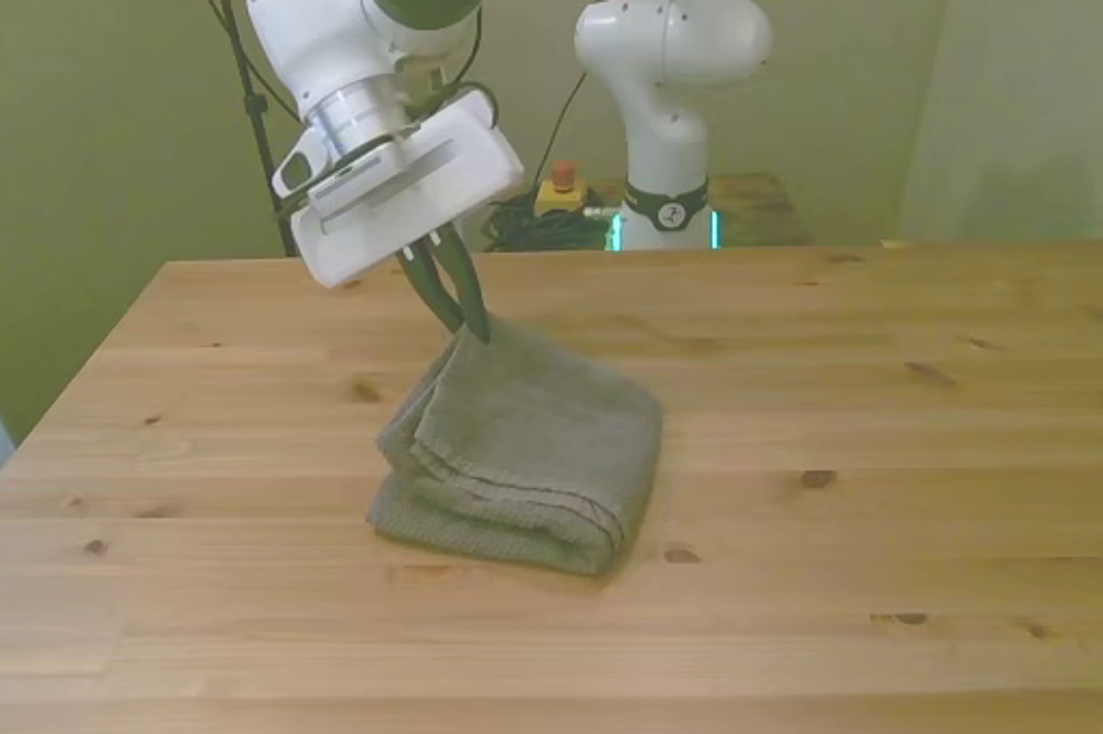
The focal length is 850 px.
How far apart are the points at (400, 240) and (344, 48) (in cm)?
15.4
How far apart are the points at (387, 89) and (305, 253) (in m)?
0.15
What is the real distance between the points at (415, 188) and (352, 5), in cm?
15.2
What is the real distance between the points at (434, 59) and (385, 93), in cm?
7.3
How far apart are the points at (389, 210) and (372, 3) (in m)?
0.16
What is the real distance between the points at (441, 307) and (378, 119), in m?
0.16
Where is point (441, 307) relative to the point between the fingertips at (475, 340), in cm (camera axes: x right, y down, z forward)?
-2.8, -2.7, -0.9
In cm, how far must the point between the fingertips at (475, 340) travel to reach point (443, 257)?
7.4
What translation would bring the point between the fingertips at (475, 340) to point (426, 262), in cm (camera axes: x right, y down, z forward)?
-4.0, -6.4, -1.2
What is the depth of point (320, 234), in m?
0.71
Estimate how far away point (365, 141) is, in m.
0.66
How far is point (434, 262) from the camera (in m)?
0.69
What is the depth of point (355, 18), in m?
0.67
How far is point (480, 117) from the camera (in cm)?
65.9
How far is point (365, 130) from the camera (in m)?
0.66
